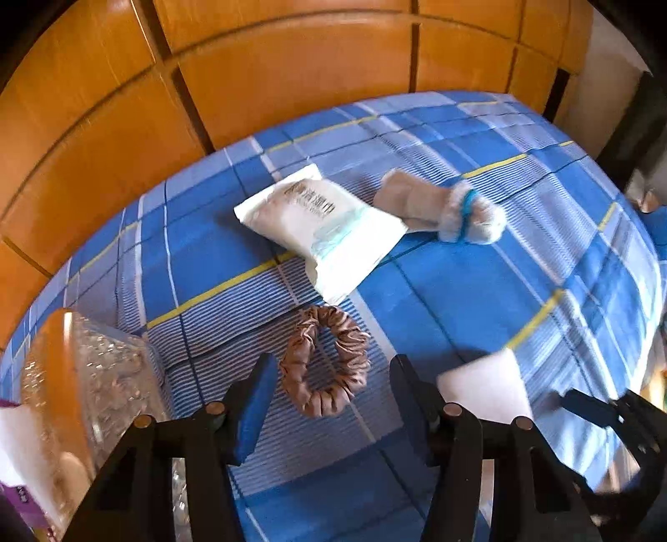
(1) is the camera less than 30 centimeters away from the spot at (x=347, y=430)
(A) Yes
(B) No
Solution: A
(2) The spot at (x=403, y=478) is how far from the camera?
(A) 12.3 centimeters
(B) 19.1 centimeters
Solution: A
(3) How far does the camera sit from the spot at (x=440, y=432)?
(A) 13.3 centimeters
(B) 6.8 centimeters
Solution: B
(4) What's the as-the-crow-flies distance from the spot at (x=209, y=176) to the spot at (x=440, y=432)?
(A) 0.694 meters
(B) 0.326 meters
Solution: B
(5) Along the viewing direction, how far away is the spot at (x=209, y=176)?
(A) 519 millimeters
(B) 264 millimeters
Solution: B
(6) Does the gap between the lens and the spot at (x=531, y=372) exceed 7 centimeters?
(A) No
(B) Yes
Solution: B
